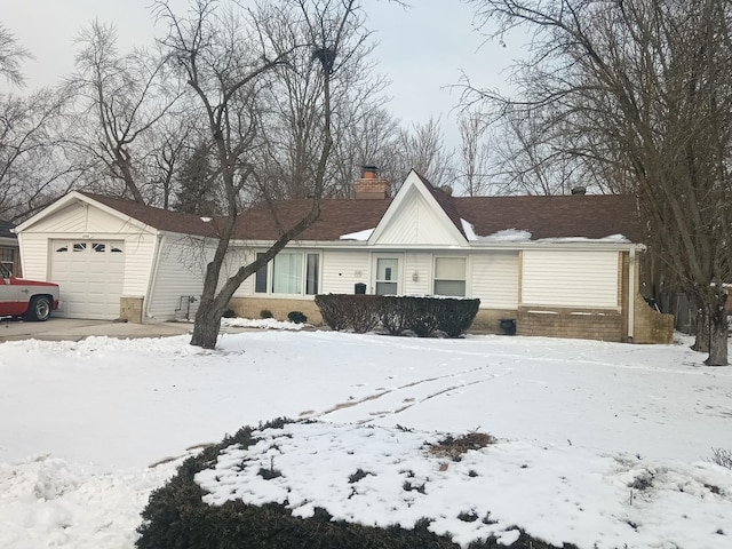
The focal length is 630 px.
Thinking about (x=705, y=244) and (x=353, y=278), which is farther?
(x=353, y=278)

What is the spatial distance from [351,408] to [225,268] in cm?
1593

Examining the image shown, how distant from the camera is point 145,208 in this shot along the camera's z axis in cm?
2178

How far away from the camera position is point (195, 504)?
330cm

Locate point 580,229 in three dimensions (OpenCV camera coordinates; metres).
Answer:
(6.75, -1.42, 19.86)

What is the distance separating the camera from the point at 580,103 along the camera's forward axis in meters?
14.8

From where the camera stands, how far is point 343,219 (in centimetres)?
2334

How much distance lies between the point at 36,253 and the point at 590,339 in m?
17.8

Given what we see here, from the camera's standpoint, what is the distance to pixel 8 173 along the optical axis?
3428cm

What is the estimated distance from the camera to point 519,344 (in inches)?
650

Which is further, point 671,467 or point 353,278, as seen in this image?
point 353,278

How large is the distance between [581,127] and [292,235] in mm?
6574

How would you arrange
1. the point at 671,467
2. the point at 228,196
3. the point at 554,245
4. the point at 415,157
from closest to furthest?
the point at 671,467 → the point at 228,196 → the point at 554,245 → the point at 415,157

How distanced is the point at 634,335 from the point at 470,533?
57.0ft

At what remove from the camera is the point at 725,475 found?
3938 mm

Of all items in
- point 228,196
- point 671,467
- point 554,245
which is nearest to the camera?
point 671,467

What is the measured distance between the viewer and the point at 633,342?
18.6 meters

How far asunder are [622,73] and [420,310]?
7.84 metres

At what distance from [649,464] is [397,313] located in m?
13.8

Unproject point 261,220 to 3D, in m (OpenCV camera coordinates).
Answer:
(-4.01, -2.08, 24.19)

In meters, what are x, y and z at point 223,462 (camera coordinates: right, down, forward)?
(-0.90, 1.19, 3.98)

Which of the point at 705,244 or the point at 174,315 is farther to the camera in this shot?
the point at 174,315

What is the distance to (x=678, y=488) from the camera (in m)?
3.65
